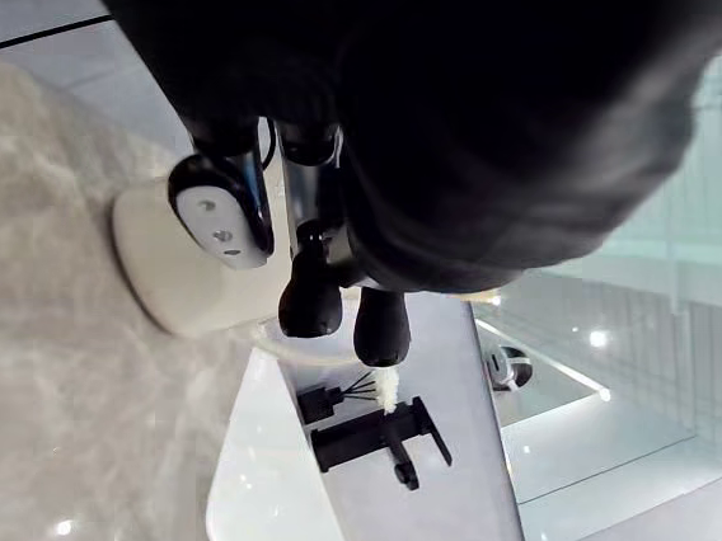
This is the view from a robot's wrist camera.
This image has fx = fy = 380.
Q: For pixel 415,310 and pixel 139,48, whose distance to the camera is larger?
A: Pixel 415,310 is more distant.
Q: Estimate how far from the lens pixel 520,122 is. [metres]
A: About 0.047 m from the camera.
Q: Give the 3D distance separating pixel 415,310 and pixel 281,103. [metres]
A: Around 0.537 m.
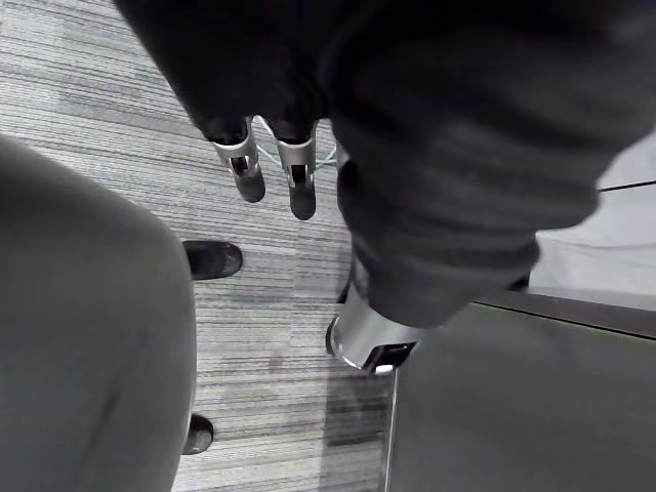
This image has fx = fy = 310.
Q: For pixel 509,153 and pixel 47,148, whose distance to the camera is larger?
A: Pixel 47,148 is more distant.
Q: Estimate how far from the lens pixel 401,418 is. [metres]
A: About 0.382 m from the camera.
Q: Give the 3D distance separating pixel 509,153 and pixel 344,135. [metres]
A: Around 0.027 m.
